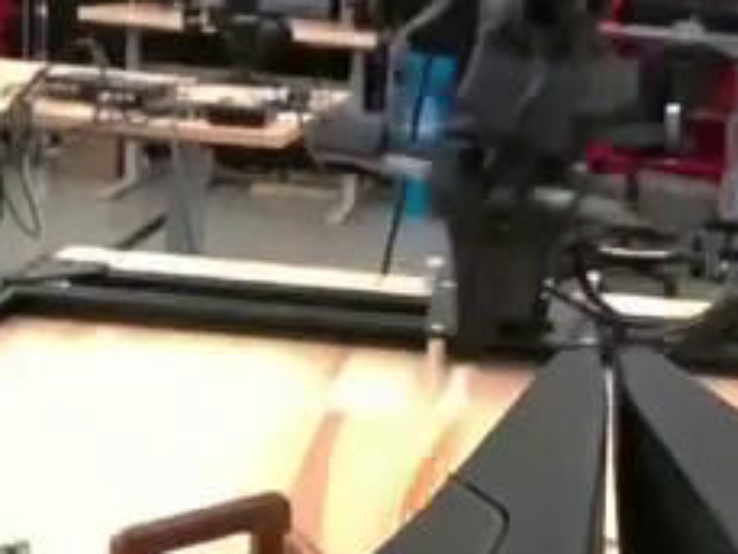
Query: What is the depth value of the spot at <46, 278>?
Result: 826 mm
Query: What's the depth to the spot at <381, 439>?
Result: 627 mm
Query: Is it more than 400 mm from the camera to the spot at <233, 410>?
Result: Yes
Query: Relative to the camera, is the spot at <555, 475> farther off than the spot at <72, 487>?
Result: No
Query: How far away from the viewer does the spot at <240, 510> sit?
Result: 392 mm
